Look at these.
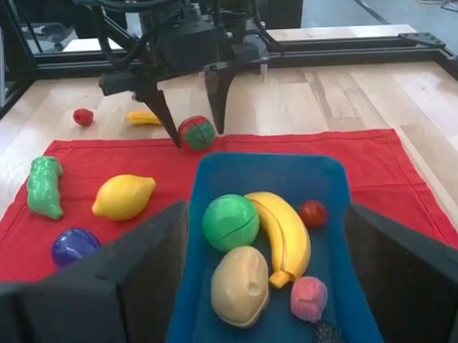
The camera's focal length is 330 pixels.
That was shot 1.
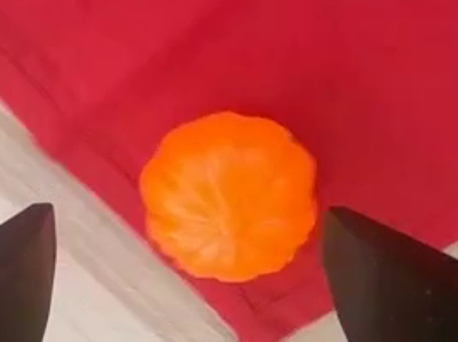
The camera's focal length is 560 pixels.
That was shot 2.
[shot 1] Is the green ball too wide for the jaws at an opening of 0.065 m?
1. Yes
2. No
2
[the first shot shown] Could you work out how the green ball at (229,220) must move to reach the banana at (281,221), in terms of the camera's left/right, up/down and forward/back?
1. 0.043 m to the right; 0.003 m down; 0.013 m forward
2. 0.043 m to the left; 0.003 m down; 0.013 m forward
1
